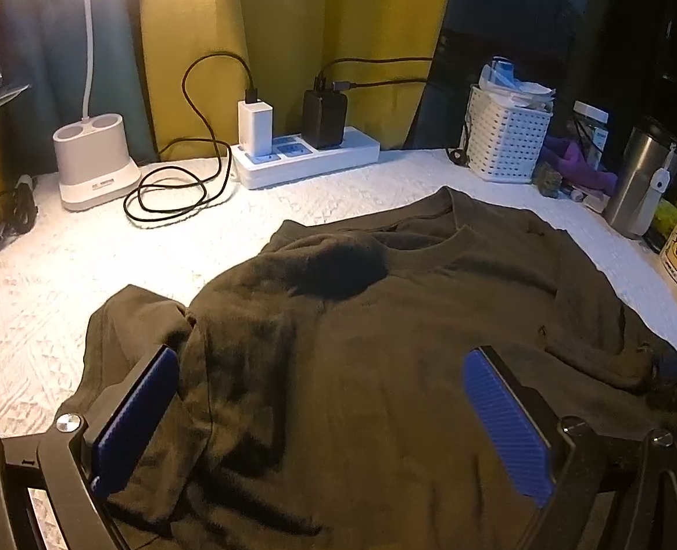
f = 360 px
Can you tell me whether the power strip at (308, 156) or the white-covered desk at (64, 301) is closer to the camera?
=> The white-covered desk
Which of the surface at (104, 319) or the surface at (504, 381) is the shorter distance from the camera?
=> The surface at (504, 381)
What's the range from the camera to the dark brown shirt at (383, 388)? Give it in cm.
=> Approximately 21.3 centimetres
